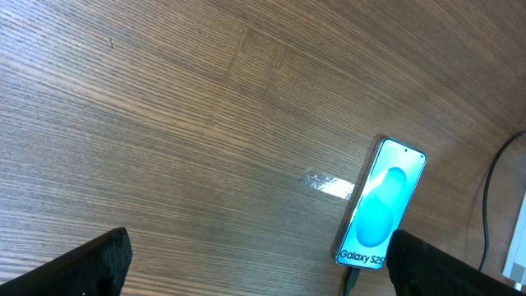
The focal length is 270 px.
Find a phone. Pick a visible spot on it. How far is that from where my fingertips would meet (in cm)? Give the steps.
Where the fingertips would meet: at (260, 243), depth ≈ 9.5 cm
Phone: at (397, 164), depth ≈ 28.6 cm
Forward = object depth − fingertip depth = 28.6 − 9.5 = 19.1 cm
Right of the fingertips ≈ 14.5 cm
Down from the fingertips ≈ -1.6 cm
Total distance = √(forward² + right² + down²) = √(19.1² + 14.5² + (-1.6)²) = 24.0 cm
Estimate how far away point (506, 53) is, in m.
0.326
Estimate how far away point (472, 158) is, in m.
0.341
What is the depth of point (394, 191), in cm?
29.1
